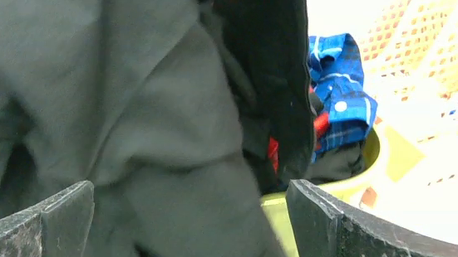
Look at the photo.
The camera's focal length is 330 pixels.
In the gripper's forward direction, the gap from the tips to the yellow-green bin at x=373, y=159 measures 10.7 cm.
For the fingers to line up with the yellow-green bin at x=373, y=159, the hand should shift 17.2 cm right.
